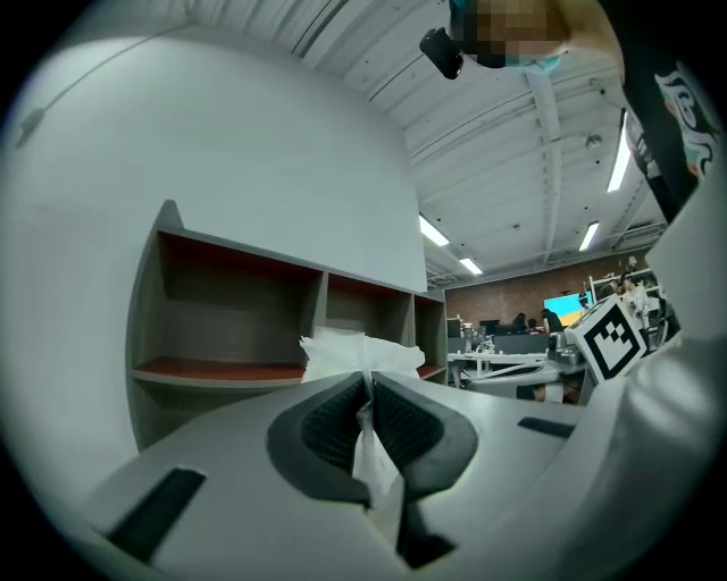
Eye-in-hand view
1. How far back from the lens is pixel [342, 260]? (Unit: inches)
about 20.7 in
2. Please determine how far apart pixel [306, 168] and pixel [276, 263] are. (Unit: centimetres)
about 41.0 cm
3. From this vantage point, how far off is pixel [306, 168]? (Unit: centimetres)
about 48.5 cm
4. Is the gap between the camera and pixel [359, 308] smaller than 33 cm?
no
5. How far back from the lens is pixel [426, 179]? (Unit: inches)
about 70.4 in
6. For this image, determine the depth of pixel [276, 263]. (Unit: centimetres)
about 29.1 cm
